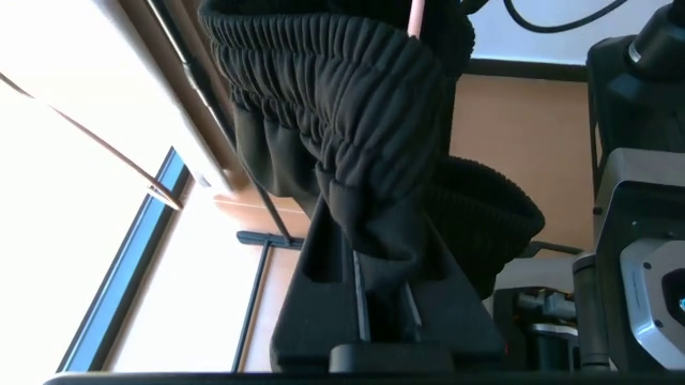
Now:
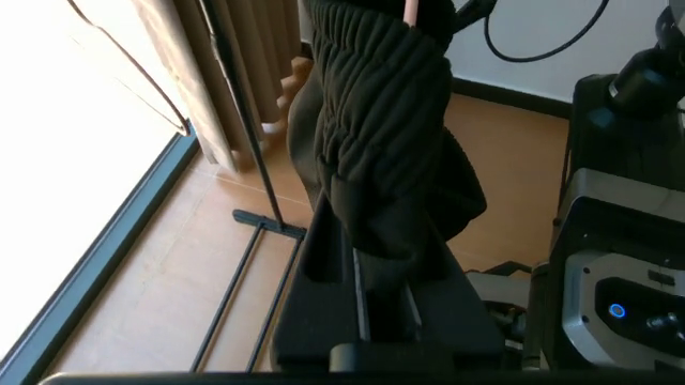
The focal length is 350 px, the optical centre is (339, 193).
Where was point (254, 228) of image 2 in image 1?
[261, 247]
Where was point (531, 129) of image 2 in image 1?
[526, 96]
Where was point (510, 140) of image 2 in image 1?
[506, 111]
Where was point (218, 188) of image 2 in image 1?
[217, 211]
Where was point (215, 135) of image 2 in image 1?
[204, 156]
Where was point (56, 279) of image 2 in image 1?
[66, 337]
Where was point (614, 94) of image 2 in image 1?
[637, 58]
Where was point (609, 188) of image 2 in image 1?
[652, 166]
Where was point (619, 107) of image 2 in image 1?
[644, 72]
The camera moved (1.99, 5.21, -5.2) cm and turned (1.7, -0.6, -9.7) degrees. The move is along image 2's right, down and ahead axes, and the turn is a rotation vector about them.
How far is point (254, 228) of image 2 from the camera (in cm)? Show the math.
In image 1: (261, 247)
Lens distortion: small
Without the rotation = (261, 247) rotated by (-1.7, 0.6, 9.7) degrees = (256, 244)
Parallax in y = 244 - 228 = 16 px
Pixels from centre = 244 - 193 = 51 px
Depth = (focal length * move down - pixels from centre * move ahead) / parallax = (350 * 5.21 - 51 * (-5.2)) / 16 = (1823.5 - (-265.2)) / 16 = 2088.7 / 16 = 130.5 cm
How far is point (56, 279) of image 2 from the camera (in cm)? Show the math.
In image 1: (66, 337)
Lens distortion: small
Without the rotation = (66, 337) rotated by (-1.7, 0.6, 9.7) degrees = (48, 300)
Parallax in y = 300 - 279 = 21 px
Pixels from centre = 300 - 193 = 107 px
Depth = (focal length * move down - pixels from centre * move ahead) / parallax = (350 * 5.21 - 107 * (-5.2)) / 21 = (1823.5 - (-556.4)) / 21 = 2379.9 / 21 = 113.3 cm
